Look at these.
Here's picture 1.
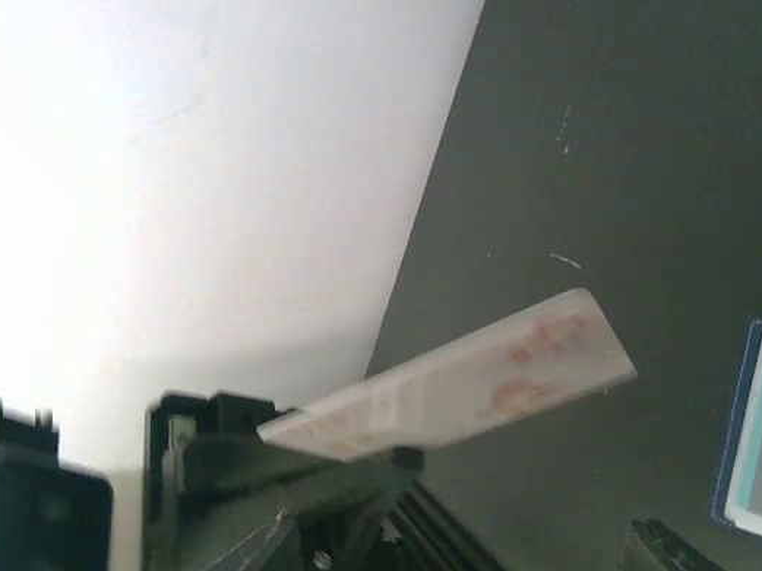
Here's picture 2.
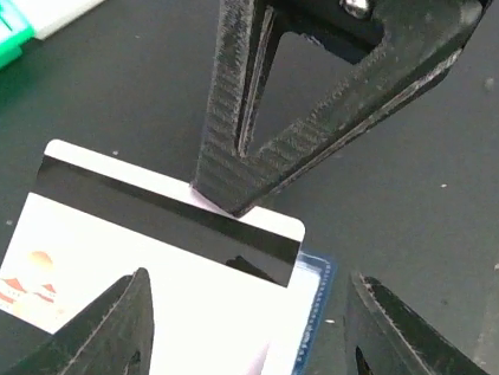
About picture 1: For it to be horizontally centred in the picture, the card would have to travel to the left.
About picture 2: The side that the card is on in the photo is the left.
